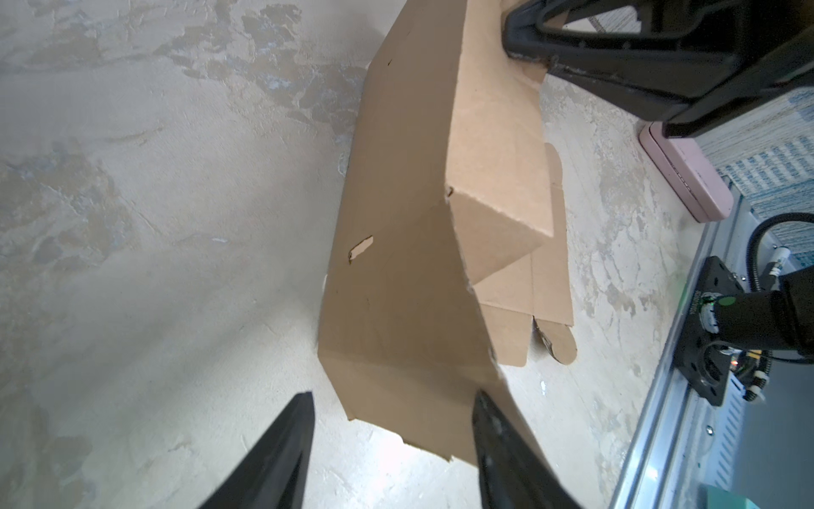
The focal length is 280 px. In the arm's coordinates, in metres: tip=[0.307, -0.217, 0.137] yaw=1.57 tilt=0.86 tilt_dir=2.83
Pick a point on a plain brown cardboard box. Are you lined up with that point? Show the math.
Plain brown cardboard box: at (445, 211)
Spot straight below the gripper: (345, 382)
Error right in the picture ~ 0.013 m
Error up in the picture ~ 0.061 m
Picture right, in the arm's axes = (cos(yaw), sin(yaw)) = (cos(1.57), sin(1.57)) = (0.001, 1.000)
Picture up, in the arm's axes = (-sin(yaw), cos(yaw)) = (-1.000, 0.001)
Move = error right * picture right + error up * picture up = 0.013 * (0.001, 1.000) + 0.061 * (-1.000, 0.001) = (-0.061, 0.013) m
Goal = tip + move = (0.307, -0.217) + (-0.061, 0.013) = (0.246, -0.204) m
Distance to move = sqrt((-0.061)**2 + 0.013**2) = 0.062 m
Lined up (within 0.02 m)? 0.062 >= 0.02, so no
